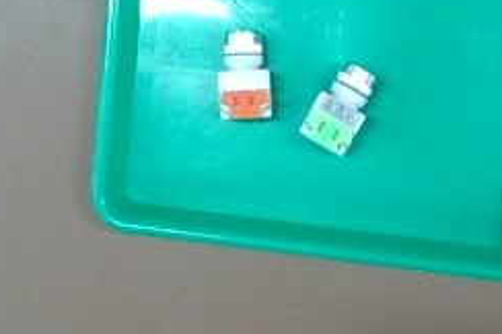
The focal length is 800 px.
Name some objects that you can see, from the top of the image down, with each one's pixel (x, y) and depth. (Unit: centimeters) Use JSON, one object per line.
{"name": "small white bottle", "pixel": [243, 83], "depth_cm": 57.1}
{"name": "small white bottle", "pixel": [336, 116], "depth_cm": 57.3}

